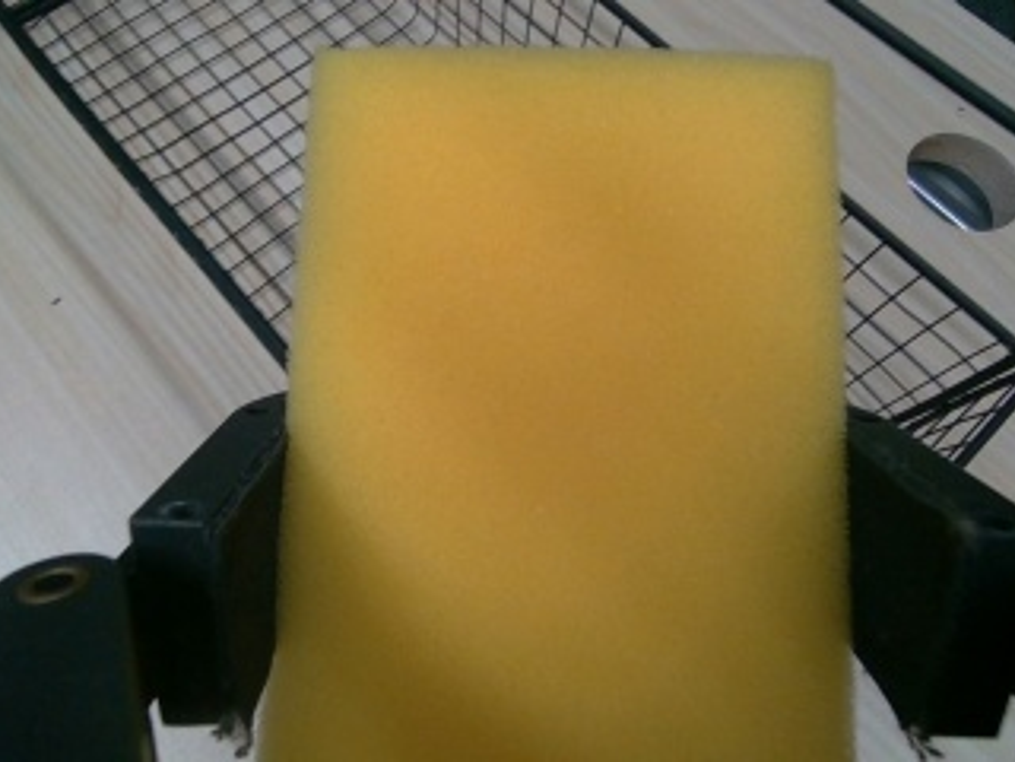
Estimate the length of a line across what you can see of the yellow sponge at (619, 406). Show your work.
Actual size ~ 6.4 cm
Edges: (290, 406), (842, 406)
Size in pixels = 842 - 290 = 552 px
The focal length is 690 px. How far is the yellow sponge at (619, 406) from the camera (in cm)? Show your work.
Depth = focal length * actual size / size in pixels = 690 * 6.4 / 552 = 8.0 cm
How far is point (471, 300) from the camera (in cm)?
7.9
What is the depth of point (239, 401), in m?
0.242
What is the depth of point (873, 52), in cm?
31.4
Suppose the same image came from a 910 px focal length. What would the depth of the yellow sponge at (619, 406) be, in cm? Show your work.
Depth = focal length * actual size / size in pixels = 910 * 6.4 / 552 = 10.6 cm
